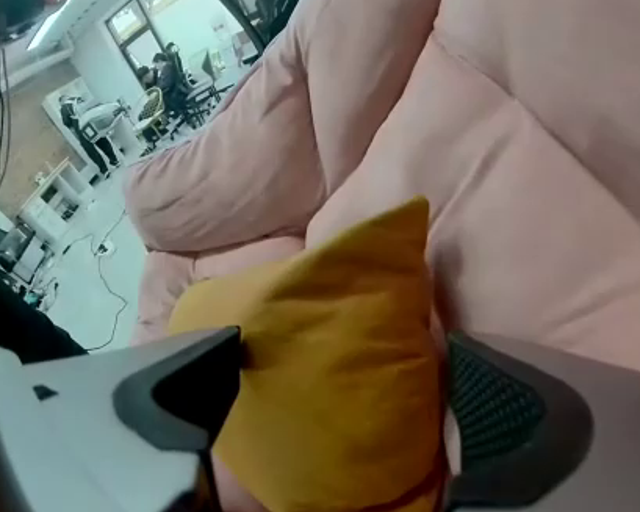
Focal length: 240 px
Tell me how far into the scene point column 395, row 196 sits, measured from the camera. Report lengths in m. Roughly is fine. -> About 0.19 meters.
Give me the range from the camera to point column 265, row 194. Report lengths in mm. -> Around 307 millimeters.
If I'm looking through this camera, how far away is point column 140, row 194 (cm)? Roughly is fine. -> It's about 34 centimeters away.
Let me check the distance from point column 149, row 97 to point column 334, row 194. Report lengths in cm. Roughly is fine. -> Straight line: 276 centimeters.
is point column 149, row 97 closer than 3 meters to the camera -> Yes.
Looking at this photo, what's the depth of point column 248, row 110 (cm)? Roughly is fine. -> The depth is 26 centimeters.
